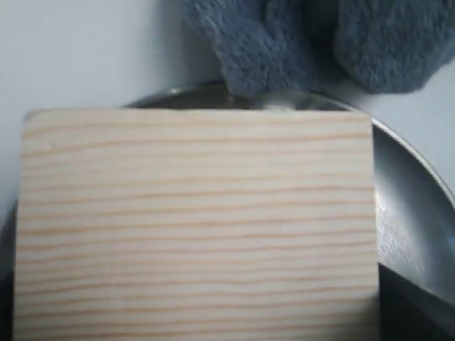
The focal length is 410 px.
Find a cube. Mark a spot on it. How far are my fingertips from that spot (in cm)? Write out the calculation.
Where the fingertips would meet: at (194, 296), depth: about 12.0 cm
Cube: at (198, 257), depth: about 8.0 cm
Forward = object depth - fingertip depth = 8.0 - 12.0 = -4.0 cm
Right of the fingertips: about 0.0 cm
Down from the fingertips: about -1.9 cm
Distance = sqrt(forward^2 + right^2 + down^2) = sqrt((-4.0)^2 + 0.0^2 + (-1.9)^2) = 4.4 cm
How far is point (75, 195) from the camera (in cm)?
7.9
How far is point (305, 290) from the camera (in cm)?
8.1
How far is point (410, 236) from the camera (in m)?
0.230
